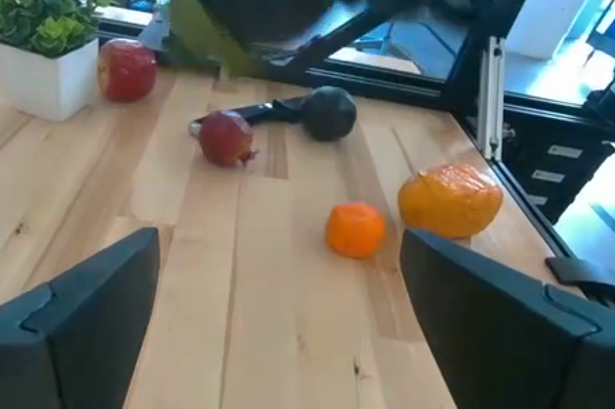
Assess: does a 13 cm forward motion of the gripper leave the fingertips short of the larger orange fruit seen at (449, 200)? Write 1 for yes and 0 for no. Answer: 1
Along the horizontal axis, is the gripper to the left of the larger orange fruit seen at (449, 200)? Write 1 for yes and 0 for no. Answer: 1
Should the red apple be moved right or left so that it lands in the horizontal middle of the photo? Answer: right
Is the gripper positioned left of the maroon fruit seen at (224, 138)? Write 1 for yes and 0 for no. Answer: 0
